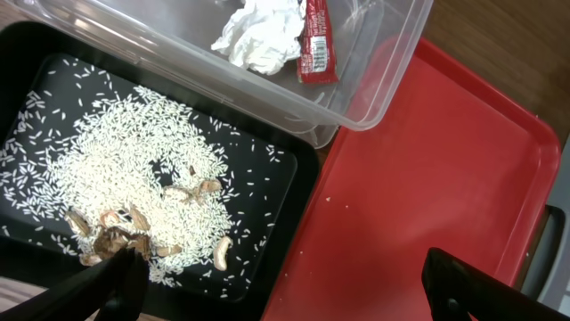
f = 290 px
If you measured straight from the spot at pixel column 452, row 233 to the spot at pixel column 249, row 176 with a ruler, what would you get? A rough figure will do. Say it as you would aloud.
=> twenty-six centimetres
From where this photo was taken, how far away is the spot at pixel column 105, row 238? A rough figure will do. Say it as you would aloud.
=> twenty-six centimetres
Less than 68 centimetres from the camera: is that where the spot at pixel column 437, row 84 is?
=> yes
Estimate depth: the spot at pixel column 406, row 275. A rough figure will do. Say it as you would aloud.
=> thirty-four centimetres
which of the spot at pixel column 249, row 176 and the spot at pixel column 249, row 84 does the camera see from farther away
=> the spot at pixel column 249, row 176
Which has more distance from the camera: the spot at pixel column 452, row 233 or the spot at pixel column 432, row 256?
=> the spot at pixel column 452, row 233
